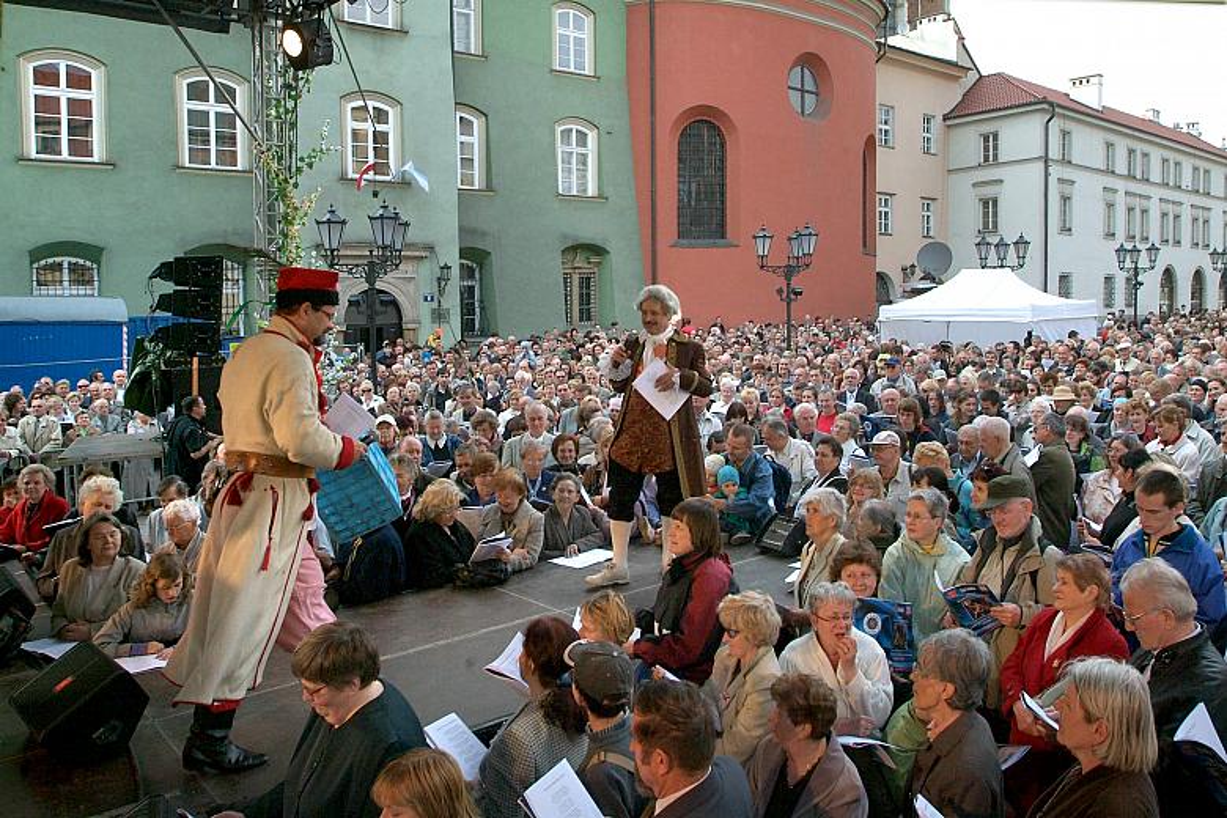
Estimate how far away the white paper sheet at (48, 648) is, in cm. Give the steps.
Endpoints: (20, 648), (76, 643)
Physical size ≈ 27.4 cm
Size in the image = √((76 - 20)² + (648 - 643)²) = 56 px
Focal length ≈ 1060 px
Distance from the camera = focal length × physical size / size in the image = 1060 × 27.4 / 56 = 518.6 cm
